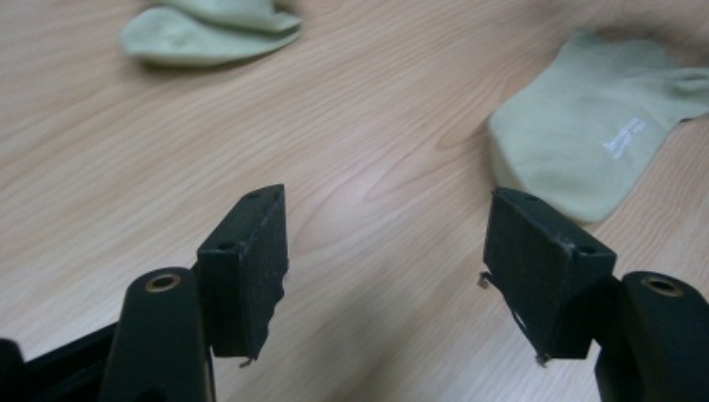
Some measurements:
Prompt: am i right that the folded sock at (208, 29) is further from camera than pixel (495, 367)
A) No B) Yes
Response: B

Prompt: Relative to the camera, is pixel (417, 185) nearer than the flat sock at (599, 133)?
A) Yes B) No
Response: A

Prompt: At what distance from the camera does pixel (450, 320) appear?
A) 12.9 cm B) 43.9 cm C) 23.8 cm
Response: A

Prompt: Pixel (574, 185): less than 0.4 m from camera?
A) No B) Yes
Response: B

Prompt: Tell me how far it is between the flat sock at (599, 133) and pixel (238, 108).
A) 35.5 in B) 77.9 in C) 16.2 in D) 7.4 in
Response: D

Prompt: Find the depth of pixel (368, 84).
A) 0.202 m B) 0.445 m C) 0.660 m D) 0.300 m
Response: A

